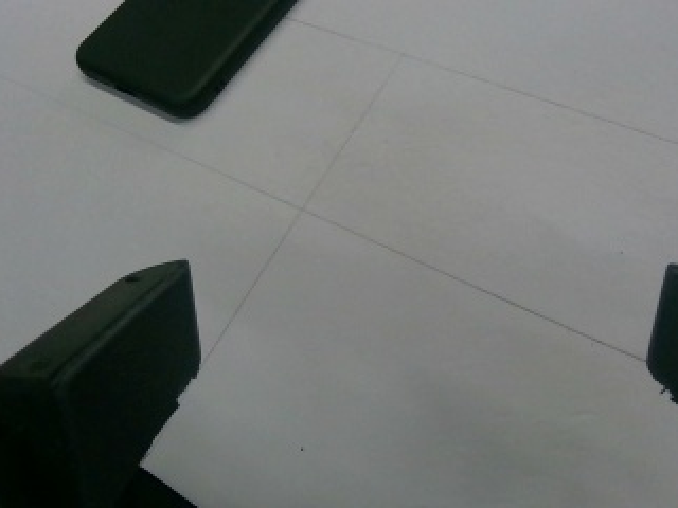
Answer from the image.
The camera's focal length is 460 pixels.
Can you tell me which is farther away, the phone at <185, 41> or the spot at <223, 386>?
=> The phone at <185, 41>.
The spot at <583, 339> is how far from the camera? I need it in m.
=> About 0.155 m from the camera.
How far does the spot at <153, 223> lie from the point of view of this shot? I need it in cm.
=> Around 20.2 cm.
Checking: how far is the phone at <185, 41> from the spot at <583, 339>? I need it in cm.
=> Looks like 22.0 cm.
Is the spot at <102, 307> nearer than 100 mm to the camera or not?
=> yes
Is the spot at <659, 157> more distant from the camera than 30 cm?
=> no
